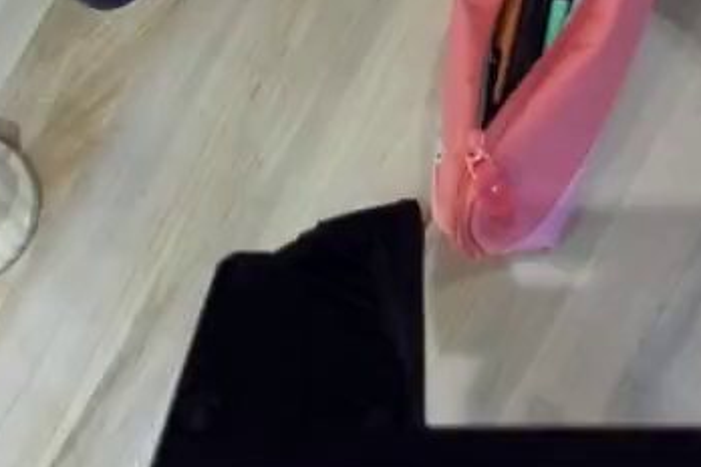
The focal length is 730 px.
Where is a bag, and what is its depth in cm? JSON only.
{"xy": [512, 158], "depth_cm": 35.5}
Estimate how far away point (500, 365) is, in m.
0.425
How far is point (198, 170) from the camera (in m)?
0.481
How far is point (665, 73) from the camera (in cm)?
43.0
